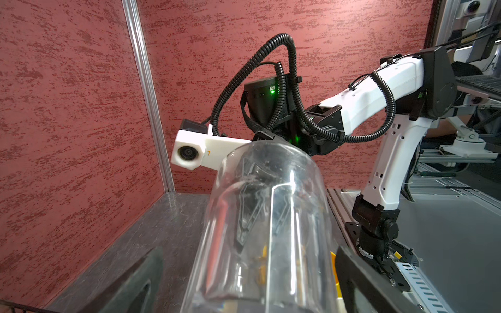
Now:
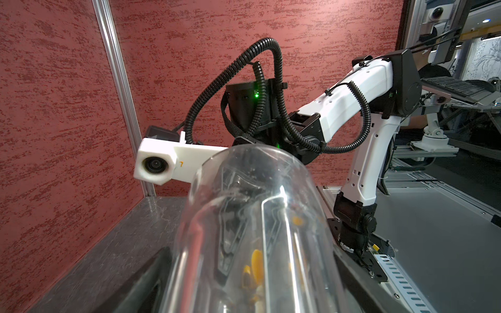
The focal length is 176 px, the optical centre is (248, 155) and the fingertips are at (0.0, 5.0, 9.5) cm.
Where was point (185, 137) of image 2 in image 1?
[212, 130]
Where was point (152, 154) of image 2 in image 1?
[185, 144]
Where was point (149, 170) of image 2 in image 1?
[183, 157]
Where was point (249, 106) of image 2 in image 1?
[267, 102]
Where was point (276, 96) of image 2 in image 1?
[291, 90]
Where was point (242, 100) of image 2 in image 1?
[259, 97]
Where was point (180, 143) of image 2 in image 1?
[208, 135]
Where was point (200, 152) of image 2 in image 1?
[225, 143]
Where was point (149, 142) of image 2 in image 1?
[183, 133]
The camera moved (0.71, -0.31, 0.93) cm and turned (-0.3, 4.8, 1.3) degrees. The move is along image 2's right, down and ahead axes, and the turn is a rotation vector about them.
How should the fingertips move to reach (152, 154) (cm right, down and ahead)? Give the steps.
Match in image 1: (185, 144)
Lens distortion: small, but non-square pixels can throw off triangulation
Estimated depth ~ 15.2 cm
Right of the camera = (x - centre x) * depth / focal length = (152 - 248) * 15.2 / 176 = -8.3 cm
Down from the camera = (y - centre y) * depth / focal length = (154 - 155) * 15.2 / 176 = -0.1 cm
From the fingertips = (right, down, depth) - fingertips = (-8.3, -0.1, 15.2) - (0.0, 5.0, 9.5) = (-8.3, -5.1, 5.7) cm
Between the fingers? no
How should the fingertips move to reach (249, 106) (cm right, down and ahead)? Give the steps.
Match in image 1: (267, 102)
Lens distortion: small
Corrected for the turn = (267, 102) rotated by (0.3, -4.8, -1.3) degrees = (251, 101)
Shift in y = 101 - 106 = -5 px, too small to triangulate
Estimated depth ~ 21.4 cm
Right of the camera ~ 0.1 cm
Down from the camera ~ -5.6 cm
From the fingertips = (right, down, depth) - fingertips = (0.1, -5.6, 21.4) - (0.0, 5.0, 9.5) = (0.1, -10.6, 11.9) cm
Between the fingers? no
